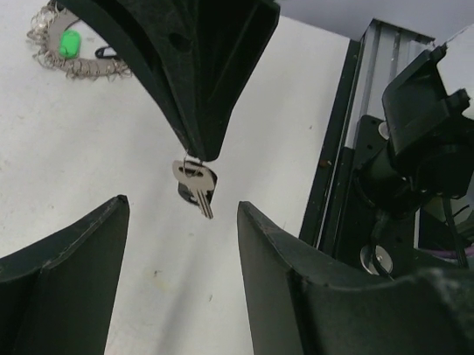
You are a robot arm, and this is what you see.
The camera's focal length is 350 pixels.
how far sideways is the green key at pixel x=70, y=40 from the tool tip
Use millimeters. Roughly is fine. left: 151
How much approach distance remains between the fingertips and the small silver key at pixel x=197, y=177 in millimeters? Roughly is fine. 31
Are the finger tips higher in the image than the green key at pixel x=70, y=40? no
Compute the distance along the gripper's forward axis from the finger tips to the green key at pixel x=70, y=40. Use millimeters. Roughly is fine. 306
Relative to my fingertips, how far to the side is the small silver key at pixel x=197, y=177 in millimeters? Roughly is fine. right: 7
